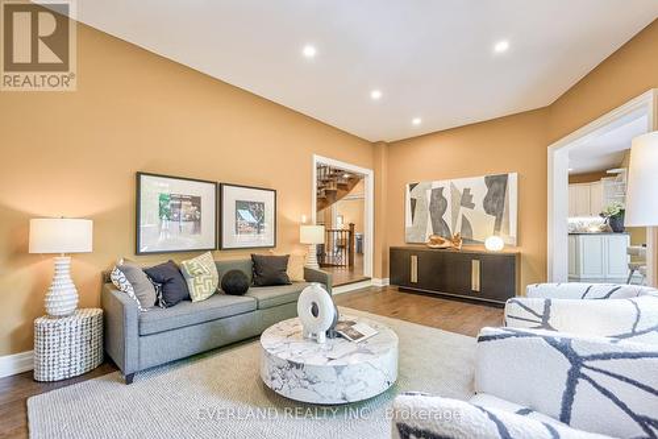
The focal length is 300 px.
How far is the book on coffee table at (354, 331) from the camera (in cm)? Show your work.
Endpoints: (335, 328), (377, 333)
Actual size ≈ 32.8 cm
Apparent size = √((377 − 335)² + (333 − 328)²) = 42 px
Depth = focal length × actual size ÷ apparent size = 300 × 32.8 ÷ 42 = 234.3 cm
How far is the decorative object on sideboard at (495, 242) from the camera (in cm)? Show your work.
Endpoints: (484, 243), (504, 243)
Actual size ≈ 32.9 cm
Apparent size = 504 − 484 = 20 px
Depth = focal length × actual size ÷ apparent size = 300 × 32.9 ÷ 20 = 493.5 cm
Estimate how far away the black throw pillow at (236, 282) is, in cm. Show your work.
Endpoints: (220, 282), (249, 283)
Actual size ≈ 30.8 cm
Apparent size = √((249 − 220)² + (283 − 282)²) = 29 px
Depth = focal length × actual size ÷ apparent size = 300 × 30.8 ÷ 29 = 318.6 cm
